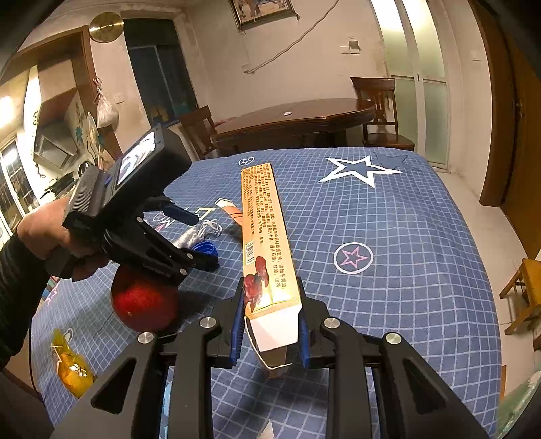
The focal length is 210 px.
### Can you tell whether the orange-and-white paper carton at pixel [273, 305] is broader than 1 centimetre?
yep

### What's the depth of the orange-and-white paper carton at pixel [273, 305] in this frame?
The orange-and-white paper carton at pixel [273, 305] sits 9.6 centimetres from the camera.

